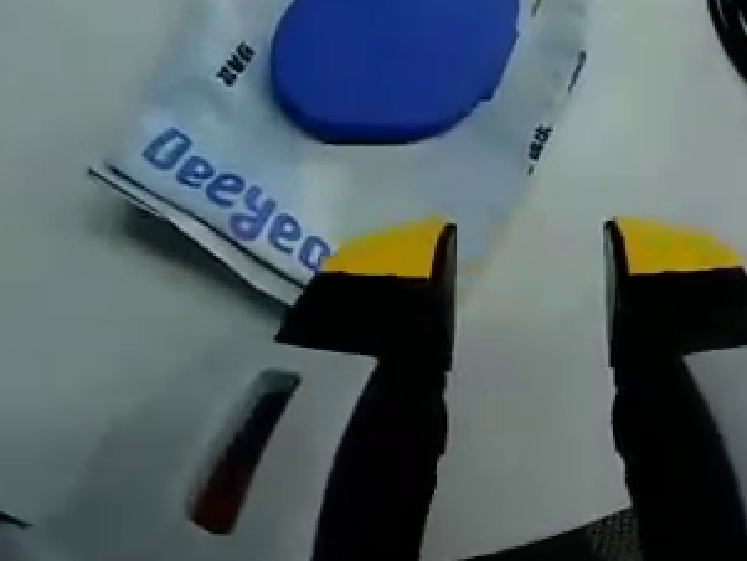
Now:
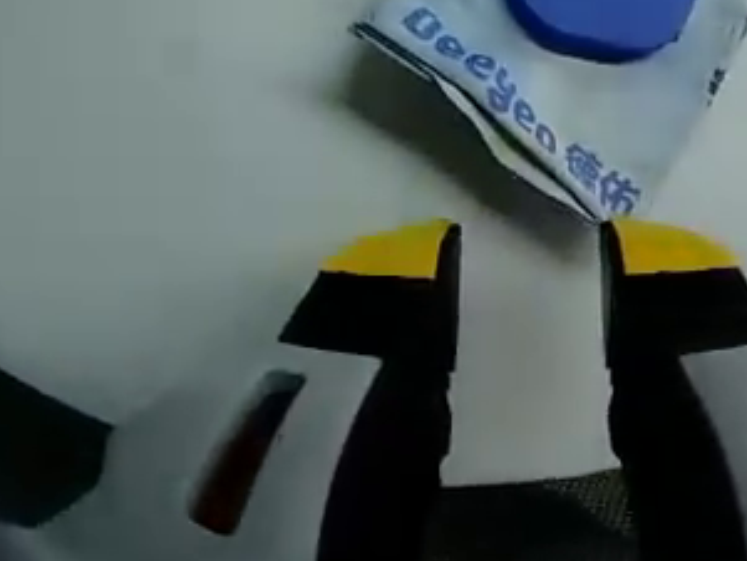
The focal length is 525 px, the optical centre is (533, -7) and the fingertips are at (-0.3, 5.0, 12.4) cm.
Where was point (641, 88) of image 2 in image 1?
[446, 164]
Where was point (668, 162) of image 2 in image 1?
[486, 249]
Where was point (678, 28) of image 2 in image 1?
[492, 82]
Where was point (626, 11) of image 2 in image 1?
[419, 78]
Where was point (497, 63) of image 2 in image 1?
[248, 181]
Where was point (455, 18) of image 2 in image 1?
[209, 133]
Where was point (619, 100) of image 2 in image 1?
[418, 184]
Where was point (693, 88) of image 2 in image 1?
[512, 153]
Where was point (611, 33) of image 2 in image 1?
[398, 111]
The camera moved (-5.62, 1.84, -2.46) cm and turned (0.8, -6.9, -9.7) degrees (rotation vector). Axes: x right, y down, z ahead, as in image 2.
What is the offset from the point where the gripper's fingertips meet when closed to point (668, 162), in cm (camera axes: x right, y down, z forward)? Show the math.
In image 1: (486, 249)
Lens distortion: too large to triangulate
Depth ~ 16.8 cm
Right of the camera ~ 4.6 cm
Down from the camera ~ 5.7 cm
From the fingertips = (right, down, depth) - fingertips = (4.6, 5.7, 16.8) - (-0.3, 5.0, 12.4) = (4.9, 0.7, 4.4) cm
Would the fingertips close on that exact spot? no
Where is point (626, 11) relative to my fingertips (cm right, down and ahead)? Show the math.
In image 1: (419, 78)
Lens distortion: small
Corrected for the turn = (419, 78) rotated by (-0.8, 6.9, 9.7) degrees = (470, 69)
Parallax in x = 470 - 626 = -156 px
Pixels from centre = 470 - 533 = -63 px
Depth = (focal length * move right - pixels from centre * move ahead) / parallax = (525 * (-5.62) - (-63) * (-2.46)) / (-156) = (-2950.5 - 154.98) / (-156) = -3105.48 / (-156) = 19.9 cm
Right of the camera = (x - centre x) * depth / focal length = (626 - 533) * 19.9 / 525 = 3.5 cm
Down from the camera = (y - centre y) * depth / focal length = (11 - (-7)) * 19.9 / 525 = 0.7 cm
From the fingertips = (right, down, depth) - fingertips = (3.5, 0.7, 19.9) - (-0.3, 5.0, 12.4) = (3.8, -4.3, 7.5) cm
Would the fingertips close on that exact spot? no
